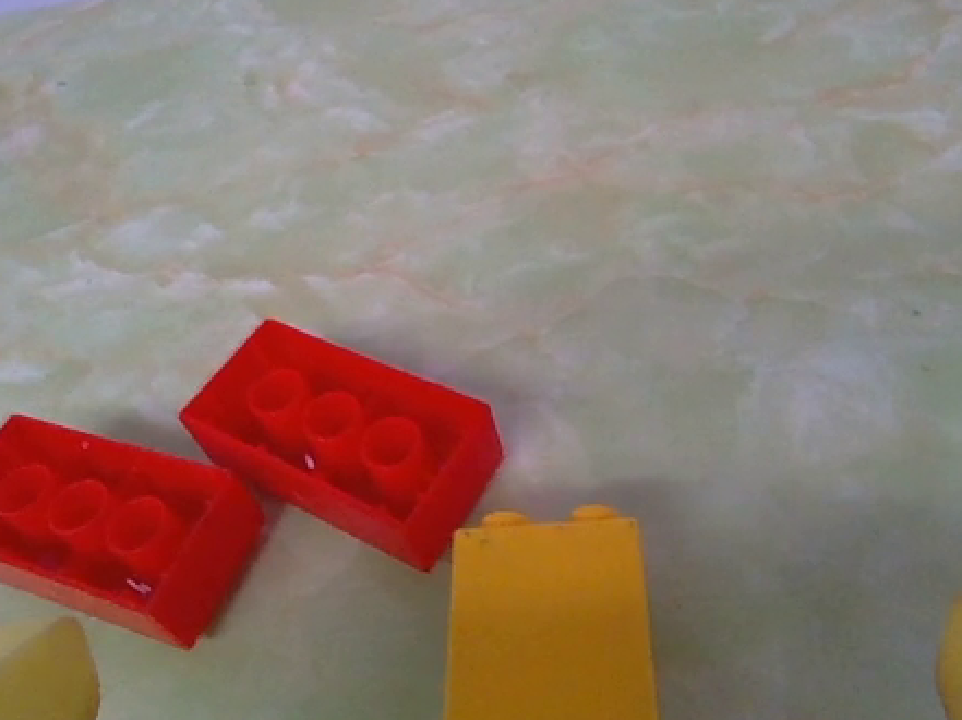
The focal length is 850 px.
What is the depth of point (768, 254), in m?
0.221
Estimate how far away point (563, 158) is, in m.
0.262
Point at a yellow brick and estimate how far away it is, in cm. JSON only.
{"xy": [550, 662], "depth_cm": 13.0}
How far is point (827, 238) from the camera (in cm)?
22.1
